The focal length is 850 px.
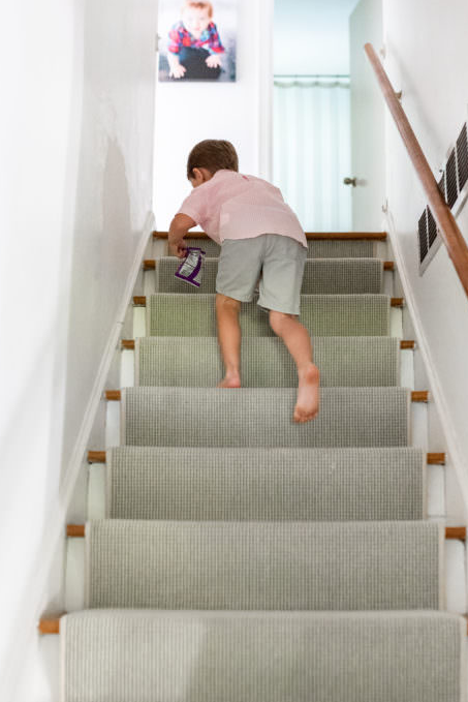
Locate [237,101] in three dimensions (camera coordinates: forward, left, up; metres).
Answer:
(4.77, -0.02, 1.41)

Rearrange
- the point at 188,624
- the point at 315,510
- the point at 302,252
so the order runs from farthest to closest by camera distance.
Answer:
1. the point at 302,252
2. the point at 315,510
3. the point at 188,624

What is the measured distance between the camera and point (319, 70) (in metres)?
6.57

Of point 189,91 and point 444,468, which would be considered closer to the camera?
point 444,468

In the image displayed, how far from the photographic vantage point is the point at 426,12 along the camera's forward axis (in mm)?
2443

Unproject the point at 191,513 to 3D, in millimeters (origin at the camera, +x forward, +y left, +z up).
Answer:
(2075, 102, -392)

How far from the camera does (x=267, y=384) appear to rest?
2.57 m

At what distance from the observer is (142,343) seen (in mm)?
2593

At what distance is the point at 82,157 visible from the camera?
84.0 inches

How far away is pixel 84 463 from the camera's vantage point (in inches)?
82.5

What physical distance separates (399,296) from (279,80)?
419 cm

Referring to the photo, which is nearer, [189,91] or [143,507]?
[143,507]

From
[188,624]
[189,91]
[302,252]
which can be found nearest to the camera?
[188,624]

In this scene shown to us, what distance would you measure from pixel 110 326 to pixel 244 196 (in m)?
0.59

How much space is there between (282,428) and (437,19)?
1.19 m

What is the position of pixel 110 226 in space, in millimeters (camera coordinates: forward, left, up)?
(2545, 372, 372)

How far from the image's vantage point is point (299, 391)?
225cm

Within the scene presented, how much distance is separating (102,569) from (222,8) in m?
3.78

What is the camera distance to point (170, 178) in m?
4.69

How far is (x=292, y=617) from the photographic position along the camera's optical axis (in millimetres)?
1669

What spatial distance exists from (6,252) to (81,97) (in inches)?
29.9

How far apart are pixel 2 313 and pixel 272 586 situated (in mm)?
828

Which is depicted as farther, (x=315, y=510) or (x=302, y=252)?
(x=302, y=252)
